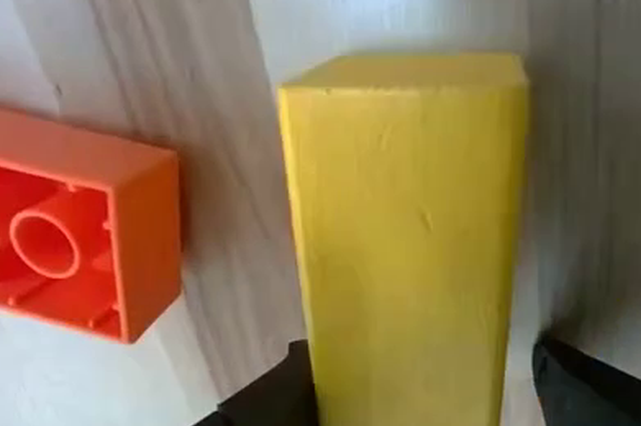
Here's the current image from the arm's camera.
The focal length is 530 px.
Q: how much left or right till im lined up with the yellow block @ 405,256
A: From here, 0.7 cm to the left.
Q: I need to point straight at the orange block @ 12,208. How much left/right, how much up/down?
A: 7.5 cm to the left and 3.5 cm up to line up with the orange block @ 12,208.
